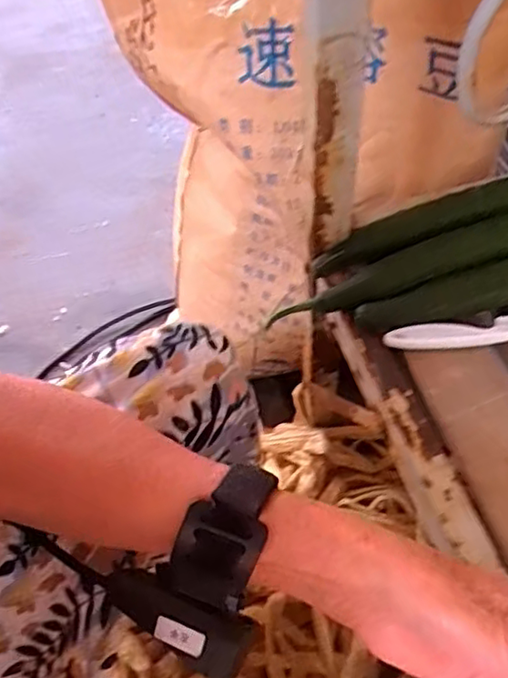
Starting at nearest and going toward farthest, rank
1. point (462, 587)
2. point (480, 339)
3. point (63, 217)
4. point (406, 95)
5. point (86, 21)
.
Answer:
point (462, 587) → point (480, 339) → point (406, 95) → point (63, 217) → point (86, 21)

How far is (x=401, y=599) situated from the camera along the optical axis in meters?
0.241

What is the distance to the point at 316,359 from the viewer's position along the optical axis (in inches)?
23.68

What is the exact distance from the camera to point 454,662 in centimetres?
24.8

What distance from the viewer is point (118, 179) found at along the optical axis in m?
1.106

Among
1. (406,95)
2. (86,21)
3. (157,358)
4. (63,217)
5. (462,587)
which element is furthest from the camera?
(86,21)

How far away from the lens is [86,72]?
129.2 centimetres

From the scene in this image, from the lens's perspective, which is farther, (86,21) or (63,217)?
(86,21)

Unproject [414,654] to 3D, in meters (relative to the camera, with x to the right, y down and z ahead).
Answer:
(0.068, 0.135, 0.252)

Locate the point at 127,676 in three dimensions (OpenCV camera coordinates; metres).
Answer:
(-0.118, 0.315, 0.554)

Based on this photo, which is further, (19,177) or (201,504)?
(19,177)

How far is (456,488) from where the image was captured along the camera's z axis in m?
0.367

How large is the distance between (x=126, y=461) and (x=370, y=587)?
0.117m

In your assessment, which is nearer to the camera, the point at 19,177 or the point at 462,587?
the point at 462,587

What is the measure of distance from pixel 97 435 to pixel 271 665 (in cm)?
38.7

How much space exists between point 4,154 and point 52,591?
97.5 centimetres

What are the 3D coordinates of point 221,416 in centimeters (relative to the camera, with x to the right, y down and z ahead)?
(-1.8, 4.6, 35.4)

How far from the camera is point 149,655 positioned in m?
0.565

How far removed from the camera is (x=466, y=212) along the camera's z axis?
0.466 meters

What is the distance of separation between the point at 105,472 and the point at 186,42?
1.290ft

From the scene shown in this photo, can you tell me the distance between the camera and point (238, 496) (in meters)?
0.252

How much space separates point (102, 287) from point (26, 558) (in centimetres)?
70.2

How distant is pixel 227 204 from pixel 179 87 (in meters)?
0.142
